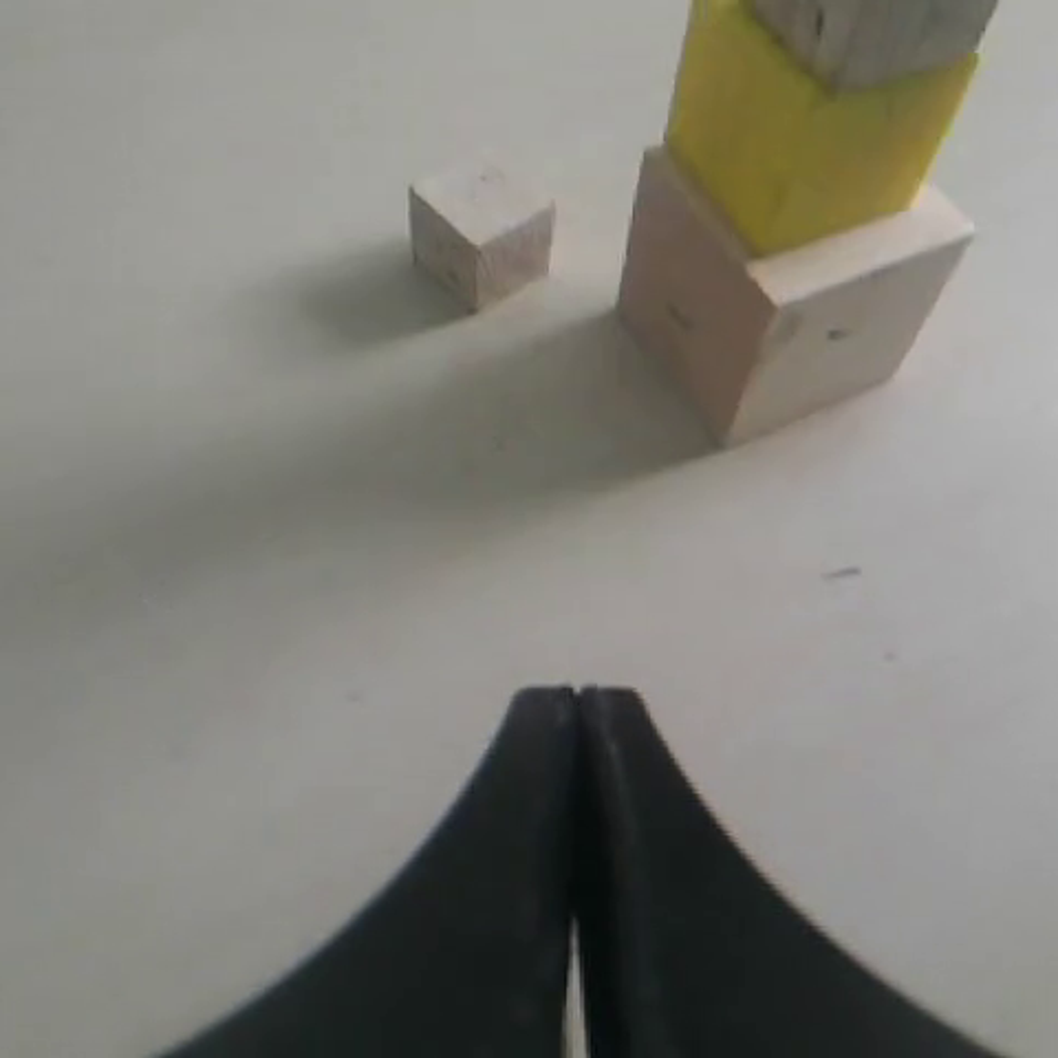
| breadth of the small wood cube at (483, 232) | 2.1 inches |
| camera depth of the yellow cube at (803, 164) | 12.1 inches |
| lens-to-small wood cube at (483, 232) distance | 15.4 inches |
